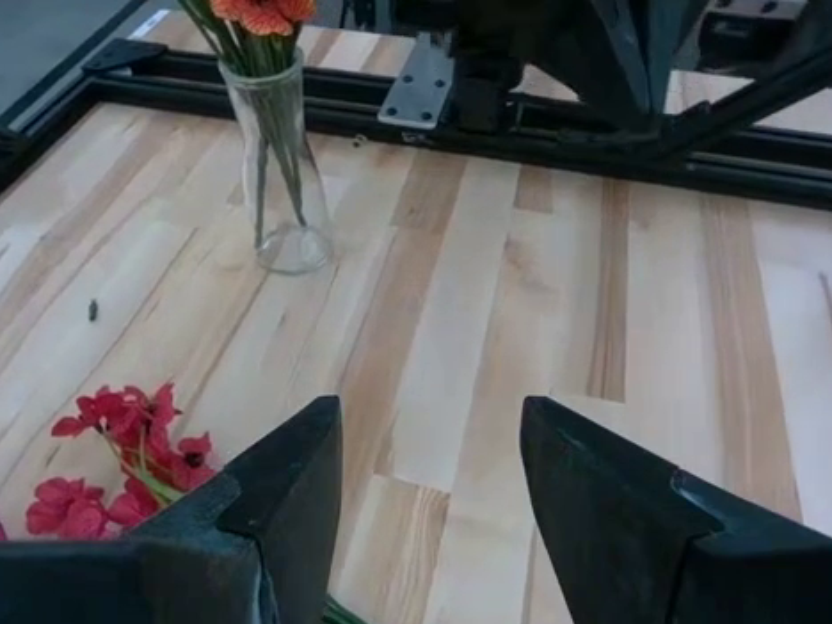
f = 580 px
Prompt: Please give the horizontal and the vertical move that line up the jaws with the blossoms located at (125, 466). Roughly is fine.
Response: left: 138 mm, down: 109 mm

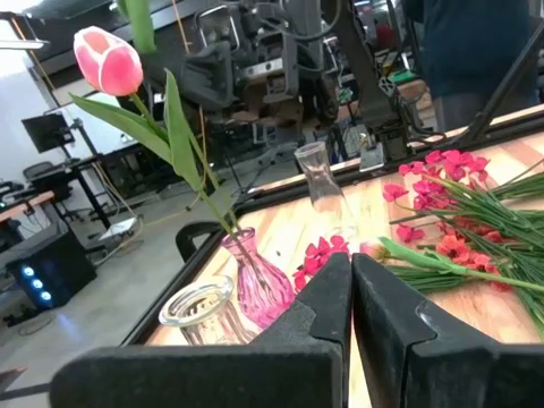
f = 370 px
Prompt: Please give the horizontal and the vertical move that line up the jaws with the pink vase located at (257, 278). Roughly is fine.
Response: left: 72 mm, down: 148 mm

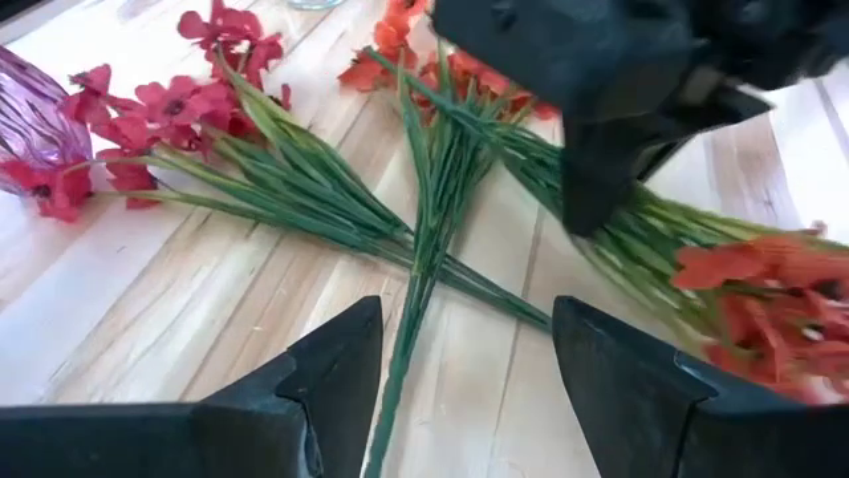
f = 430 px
Prompt: Please give the horizontal and the vertical move that line up the jaws with the red sprig located at (174, 113). Roughly is fine.
Response: left: 138 mm, up: 44 mm

